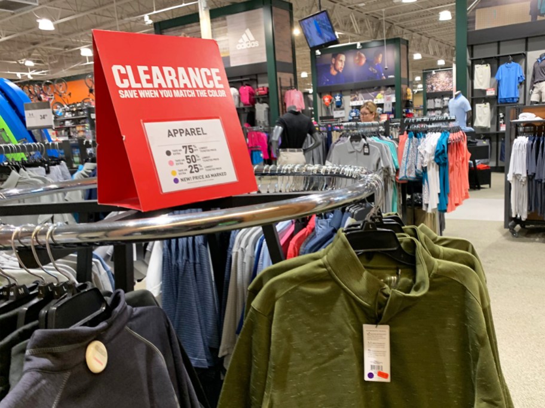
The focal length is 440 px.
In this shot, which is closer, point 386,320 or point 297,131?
point 386,320

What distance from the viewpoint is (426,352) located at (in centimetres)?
103

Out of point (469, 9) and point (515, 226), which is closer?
point (515, 226)

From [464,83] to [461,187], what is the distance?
4.67m

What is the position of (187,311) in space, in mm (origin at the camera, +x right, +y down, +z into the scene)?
(-292, 370, 1531)

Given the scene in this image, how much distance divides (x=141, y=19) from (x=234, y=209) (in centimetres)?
1538

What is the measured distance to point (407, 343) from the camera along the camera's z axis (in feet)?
3.39

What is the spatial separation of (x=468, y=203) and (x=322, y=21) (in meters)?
4.62

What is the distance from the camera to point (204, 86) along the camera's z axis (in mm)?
1167

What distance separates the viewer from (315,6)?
13.9 m

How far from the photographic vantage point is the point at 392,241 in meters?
1.11

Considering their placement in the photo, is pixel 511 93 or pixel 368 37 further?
pixel 368 37

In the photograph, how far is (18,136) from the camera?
12.6 feet

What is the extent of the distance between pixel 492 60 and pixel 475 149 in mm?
4887

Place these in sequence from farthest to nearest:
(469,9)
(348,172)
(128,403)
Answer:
(469,9) > (348,172) > (128,403)

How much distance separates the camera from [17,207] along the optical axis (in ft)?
4.32

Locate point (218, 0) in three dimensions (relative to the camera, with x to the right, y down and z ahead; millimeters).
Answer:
(-1599, -6014, 13109)

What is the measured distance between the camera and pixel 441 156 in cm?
412

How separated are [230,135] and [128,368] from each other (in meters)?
0.62

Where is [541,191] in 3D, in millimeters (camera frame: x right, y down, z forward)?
(2960, -135, 4887)

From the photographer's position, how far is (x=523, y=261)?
4.41 m

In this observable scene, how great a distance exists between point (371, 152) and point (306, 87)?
2570cm

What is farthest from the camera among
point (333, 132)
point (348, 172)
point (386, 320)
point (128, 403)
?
point (333, 132)
